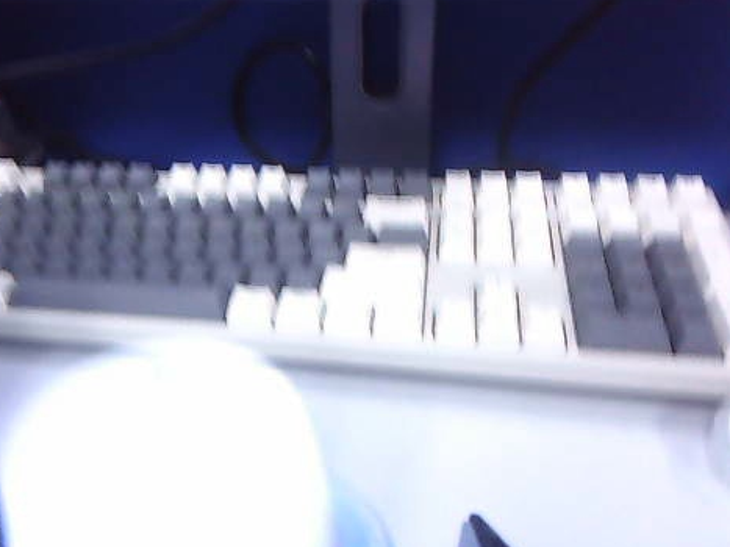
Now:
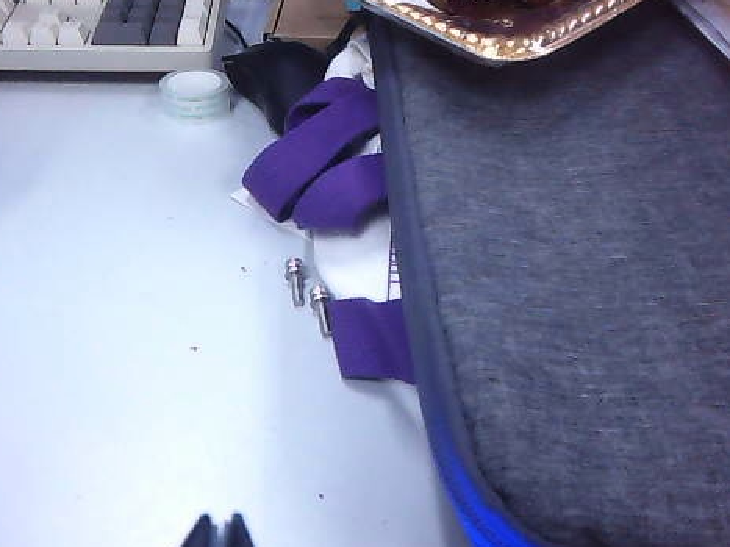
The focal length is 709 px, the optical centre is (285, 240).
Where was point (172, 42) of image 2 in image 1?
[717, 351]
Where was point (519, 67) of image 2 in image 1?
out of view
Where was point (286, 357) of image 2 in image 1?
out of view
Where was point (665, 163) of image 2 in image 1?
out of view
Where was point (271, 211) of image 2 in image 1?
out of view
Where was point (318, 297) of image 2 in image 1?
out of view
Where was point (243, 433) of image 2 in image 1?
out of view
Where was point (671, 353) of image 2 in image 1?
out of view
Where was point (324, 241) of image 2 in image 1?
out of view
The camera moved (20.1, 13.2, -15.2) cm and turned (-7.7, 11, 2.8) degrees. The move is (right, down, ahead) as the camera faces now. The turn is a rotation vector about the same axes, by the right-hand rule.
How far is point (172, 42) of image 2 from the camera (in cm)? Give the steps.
In image 1: (717, 351)
Lens distortion: small
Corrected for the turn = (717, 351) rotated by (7.7, -11, -2.8) degrees = (547, 233)
Parallax in x = 547 - 172 = 375 px
Pixels from centre = 547 - 285 = 262 px
Depth = (focal length * move right - pixels from centre * move ahead) / parallax = (709 * 20.1 - 262 * (-15.2)) / 375 = (14250.9 - (-3982.4)) / 375 = 18233.3 / 375 = 48.6 cm
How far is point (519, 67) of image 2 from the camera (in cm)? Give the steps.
In image 1: out of view, so can't triangulate
Estimated depth: about 33.3 cm
